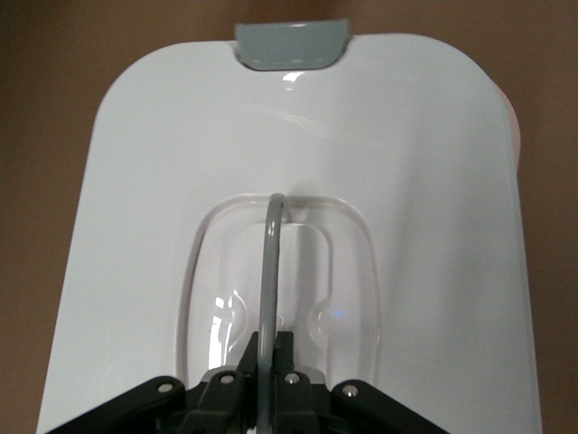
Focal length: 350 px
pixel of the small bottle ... No small bottle in this image
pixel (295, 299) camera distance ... 20.1 cm
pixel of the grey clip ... (291, 43)
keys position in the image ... No keys visible
